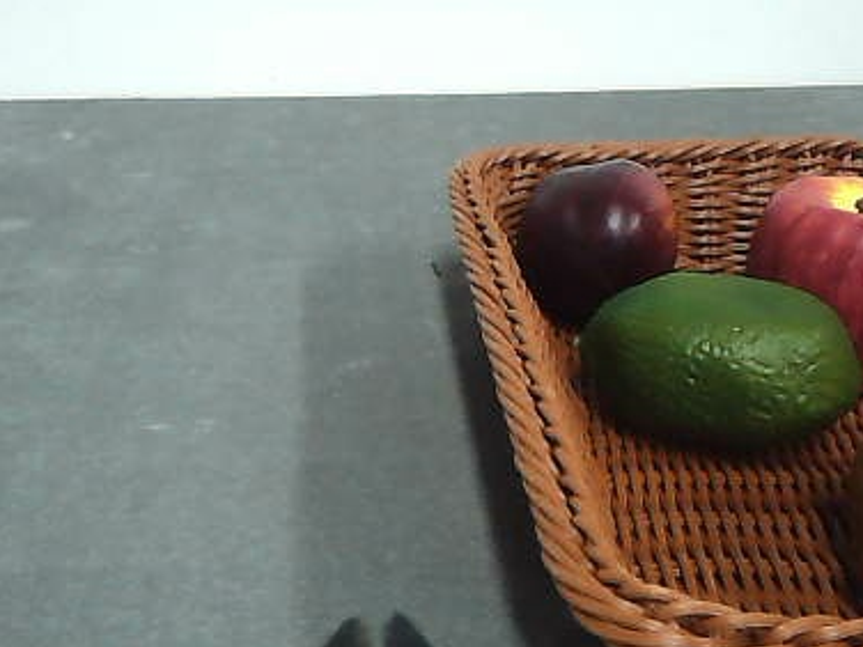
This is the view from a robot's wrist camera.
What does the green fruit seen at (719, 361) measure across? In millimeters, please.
52 millimeters
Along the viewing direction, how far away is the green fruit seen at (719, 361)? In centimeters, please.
30.9 centimeters
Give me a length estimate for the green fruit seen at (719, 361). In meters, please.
0.085 meters
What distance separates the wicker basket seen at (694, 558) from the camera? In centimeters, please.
29.7 centimeters
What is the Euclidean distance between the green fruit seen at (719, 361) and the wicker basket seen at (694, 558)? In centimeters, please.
5.9 centimeters
